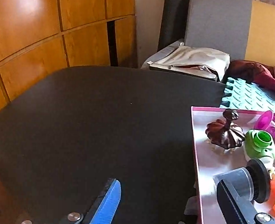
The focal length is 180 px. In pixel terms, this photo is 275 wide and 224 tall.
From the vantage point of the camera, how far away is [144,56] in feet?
4.91

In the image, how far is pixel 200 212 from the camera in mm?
152

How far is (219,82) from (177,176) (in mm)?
357

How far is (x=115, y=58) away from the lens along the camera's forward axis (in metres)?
1.23

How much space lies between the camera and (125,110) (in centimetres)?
40.4

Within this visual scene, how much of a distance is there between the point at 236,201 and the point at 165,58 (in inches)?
29.20

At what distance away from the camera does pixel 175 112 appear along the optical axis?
0.38 meters

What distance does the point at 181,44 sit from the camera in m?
0.88

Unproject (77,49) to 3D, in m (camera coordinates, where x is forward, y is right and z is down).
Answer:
(0.919, -0.348, -0.353)

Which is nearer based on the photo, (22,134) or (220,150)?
(220,150)

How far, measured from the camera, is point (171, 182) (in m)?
0.23

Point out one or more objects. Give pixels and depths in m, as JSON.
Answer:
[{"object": "grey-black cylinder", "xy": [246, 184], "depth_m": 0.151}]

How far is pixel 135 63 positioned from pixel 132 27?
0.32 m

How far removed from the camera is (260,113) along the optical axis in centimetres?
28.3

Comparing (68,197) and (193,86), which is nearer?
(68,197)

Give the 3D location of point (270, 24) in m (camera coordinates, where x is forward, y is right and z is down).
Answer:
(0.694, 0.707, -0.534)

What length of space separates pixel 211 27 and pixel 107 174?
99.0 cm

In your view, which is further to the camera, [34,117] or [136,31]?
[136,31]
